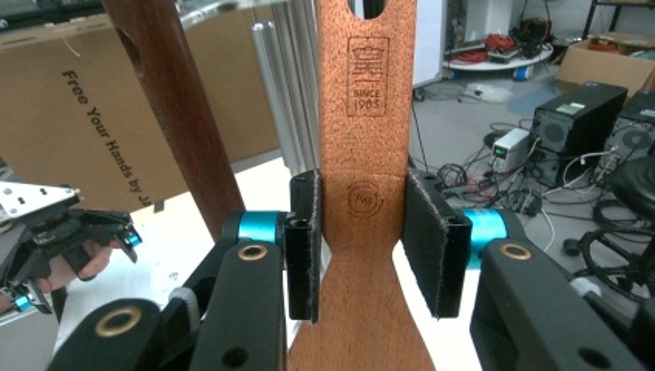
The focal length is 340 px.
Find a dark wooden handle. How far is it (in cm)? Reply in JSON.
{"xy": [144, 19], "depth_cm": 9.3}
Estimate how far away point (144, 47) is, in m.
0.095
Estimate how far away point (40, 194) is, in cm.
39.6
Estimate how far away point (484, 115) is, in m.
2.155
